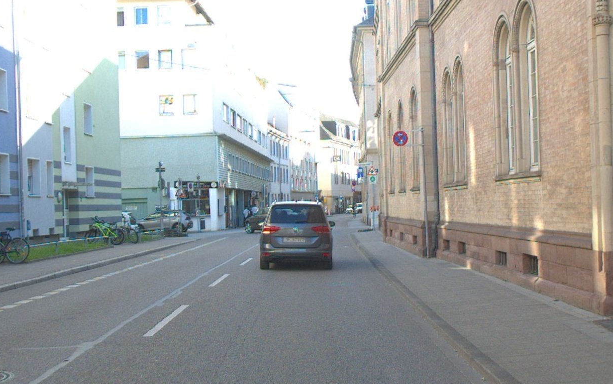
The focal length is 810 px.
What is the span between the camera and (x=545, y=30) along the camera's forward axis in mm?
12208

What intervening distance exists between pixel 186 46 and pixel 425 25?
121 ft

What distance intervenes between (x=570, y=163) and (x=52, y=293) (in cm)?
983

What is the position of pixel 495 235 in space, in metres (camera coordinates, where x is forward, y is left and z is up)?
(15.26, -3.57, -0.78)

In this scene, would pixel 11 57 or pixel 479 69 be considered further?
pixel 11 57

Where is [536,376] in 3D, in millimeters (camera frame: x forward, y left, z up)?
(6804, -1931, -1475)

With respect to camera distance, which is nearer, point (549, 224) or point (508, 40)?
point (549, 224)

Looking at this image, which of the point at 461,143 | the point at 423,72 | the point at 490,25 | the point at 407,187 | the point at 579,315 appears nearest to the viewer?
the point at 579,315

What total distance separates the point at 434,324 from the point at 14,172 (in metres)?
21.7

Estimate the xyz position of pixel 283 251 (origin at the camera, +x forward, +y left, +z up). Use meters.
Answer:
(18.71, 0.54, -1.30)

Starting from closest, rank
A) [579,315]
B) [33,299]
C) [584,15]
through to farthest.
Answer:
[579,315]
[584,15]
[33,299]

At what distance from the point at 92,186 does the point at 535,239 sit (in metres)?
28.4

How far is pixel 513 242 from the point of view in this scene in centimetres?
1414

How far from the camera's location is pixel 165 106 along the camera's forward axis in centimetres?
5891

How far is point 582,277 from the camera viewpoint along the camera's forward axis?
10725mm

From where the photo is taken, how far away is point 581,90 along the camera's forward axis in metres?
10.8

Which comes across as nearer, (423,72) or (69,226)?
(423,72)

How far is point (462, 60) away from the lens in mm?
18141

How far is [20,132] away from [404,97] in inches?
539

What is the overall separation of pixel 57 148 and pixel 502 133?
22.3 meters

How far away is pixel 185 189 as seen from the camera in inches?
2225

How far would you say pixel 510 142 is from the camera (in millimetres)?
15136

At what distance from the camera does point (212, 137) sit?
5606cm
